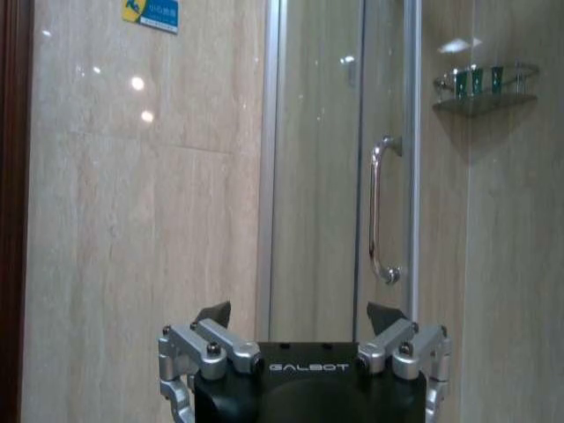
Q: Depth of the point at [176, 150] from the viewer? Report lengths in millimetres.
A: 692 mm.
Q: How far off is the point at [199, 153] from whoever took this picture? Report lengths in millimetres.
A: 713 mm.
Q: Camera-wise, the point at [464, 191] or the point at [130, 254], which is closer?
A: The point at [130, 254].
